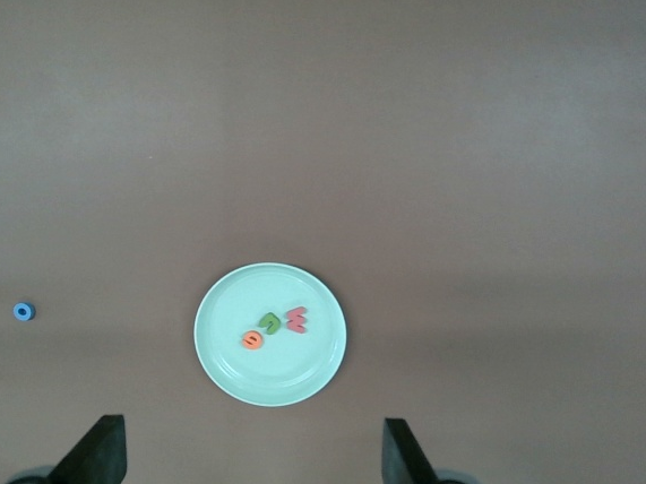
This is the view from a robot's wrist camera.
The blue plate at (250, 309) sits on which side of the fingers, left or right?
Left.

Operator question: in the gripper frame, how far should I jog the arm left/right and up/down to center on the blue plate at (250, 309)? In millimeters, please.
Left 33 millimeters and down 43 millimeters.

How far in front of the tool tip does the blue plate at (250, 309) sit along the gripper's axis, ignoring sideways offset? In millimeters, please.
Around 417 millimeters.

